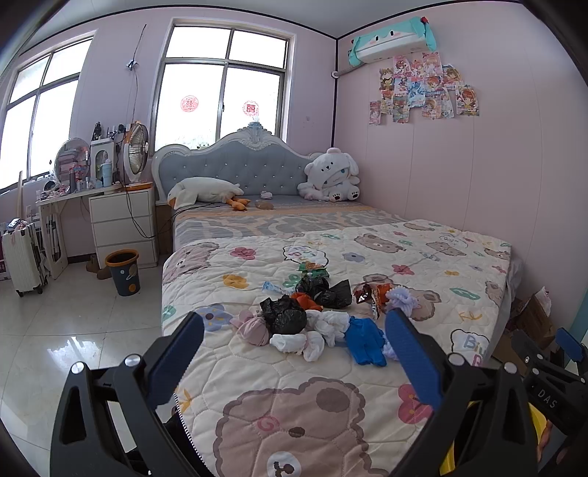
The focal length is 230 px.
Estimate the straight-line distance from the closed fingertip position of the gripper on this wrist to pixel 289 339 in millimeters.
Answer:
194

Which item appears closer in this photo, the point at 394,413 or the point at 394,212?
the point at 394,413

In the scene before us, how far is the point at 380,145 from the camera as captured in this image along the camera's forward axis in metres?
2.01

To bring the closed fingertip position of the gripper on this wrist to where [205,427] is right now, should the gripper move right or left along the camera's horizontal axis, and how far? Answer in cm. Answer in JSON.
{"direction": "left", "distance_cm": 10.6}

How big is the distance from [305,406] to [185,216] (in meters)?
1.31

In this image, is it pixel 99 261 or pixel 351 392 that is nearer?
pixel 351 392

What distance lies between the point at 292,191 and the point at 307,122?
0.90 meters

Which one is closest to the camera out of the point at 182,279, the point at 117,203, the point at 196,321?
the point at 196,321

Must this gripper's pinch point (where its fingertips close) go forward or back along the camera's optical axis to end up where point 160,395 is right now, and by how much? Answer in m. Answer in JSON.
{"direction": "back", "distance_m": 0.071}

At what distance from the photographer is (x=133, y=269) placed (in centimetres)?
128.8

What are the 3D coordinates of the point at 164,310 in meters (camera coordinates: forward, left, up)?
(0.440, 0.296, -0.139)

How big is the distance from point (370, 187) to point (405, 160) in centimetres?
51.9

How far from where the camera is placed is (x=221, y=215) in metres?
1.33

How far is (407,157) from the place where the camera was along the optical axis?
1.77 meters

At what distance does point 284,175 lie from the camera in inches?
91.96

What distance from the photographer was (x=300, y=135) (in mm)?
2429

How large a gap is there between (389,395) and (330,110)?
298.8 centimetres

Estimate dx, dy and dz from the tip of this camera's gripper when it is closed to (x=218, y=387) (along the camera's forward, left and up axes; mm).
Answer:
(116, 100, -148)

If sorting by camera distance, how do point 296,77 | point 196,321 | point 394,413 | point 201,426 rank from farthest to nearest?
point 296,77 → point 394,413 → point 201,426 → point 196,321

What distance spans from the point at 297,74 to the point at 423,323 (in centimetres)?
283.7

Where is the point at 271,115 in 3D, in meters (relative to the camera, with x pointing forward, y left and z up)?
(2.328, 0.272, 1.586)

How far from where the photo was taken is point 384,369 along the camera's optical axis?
0.29 m

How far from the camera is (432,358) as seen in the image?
66mm

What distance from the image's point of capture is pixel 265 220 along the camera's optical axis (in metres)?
1.30

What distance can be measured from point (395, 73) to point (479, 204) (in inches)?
59.66

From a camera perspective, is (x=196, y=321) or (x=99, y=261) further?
(x=99, y=261)

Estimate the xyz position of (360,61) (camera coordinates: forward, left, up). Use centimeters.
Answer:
(178.5, -73.6, 210.5)
